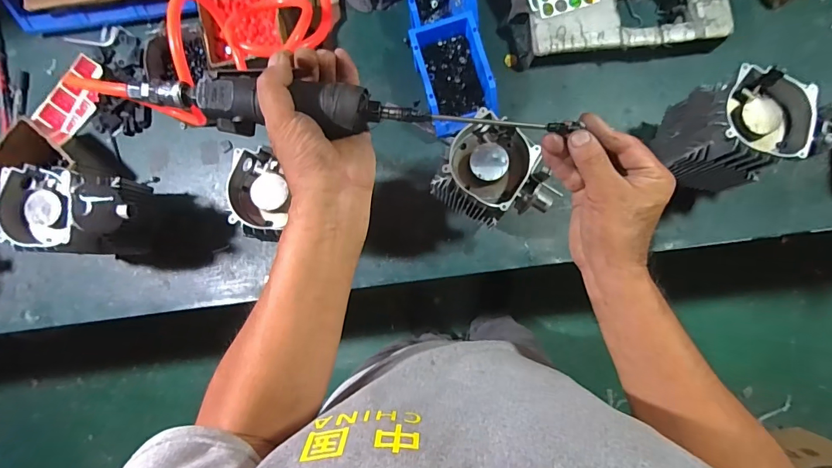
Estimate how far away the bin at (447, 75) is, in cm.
73.0
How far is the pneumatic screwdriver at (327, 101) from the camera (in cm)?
36.0
